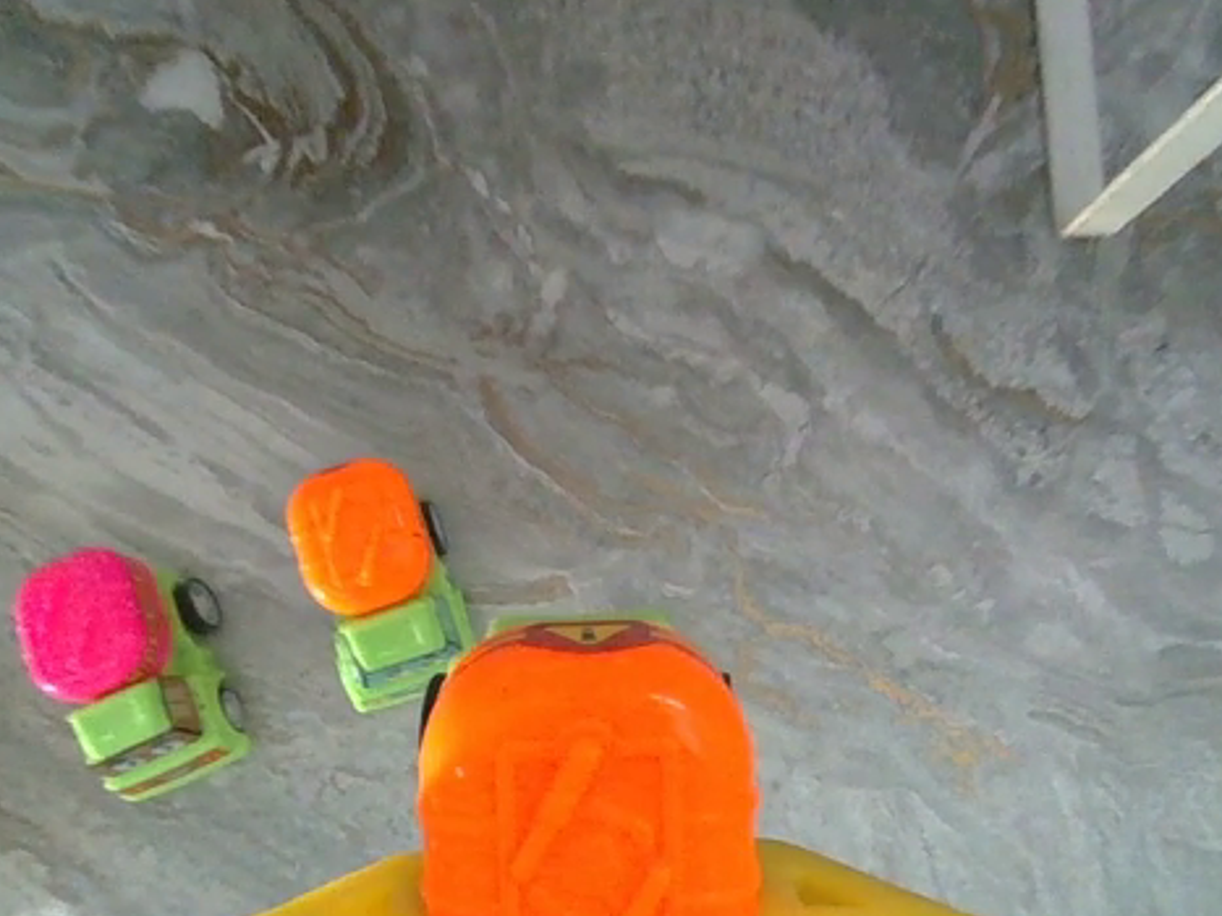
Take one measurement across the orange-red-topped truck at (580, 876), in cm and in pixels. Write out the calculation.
Actual size ≈ 2.4 cm
Opposite edges: (424, 882), (759, 871)
Size in pixels = sqrt((759 - 424)^2 + (882 - 871)^2) = 335 px
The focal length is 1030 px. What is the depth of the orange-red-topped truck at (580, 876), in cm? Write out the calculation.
Depth = focal length * actual size / size in pixels = 1030 * 2.4 / 335 = 7.4 cm
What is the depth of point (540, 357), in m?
0.237
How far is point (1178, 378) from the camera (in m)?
0.229
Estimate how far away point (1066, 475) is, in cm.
22.8
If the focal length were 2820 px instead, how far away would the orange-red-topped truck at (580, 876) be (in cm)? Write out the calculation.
Depth = focal length * actual size / size in pixels = 2820 * 2.4 / 335 = 20.2 cm
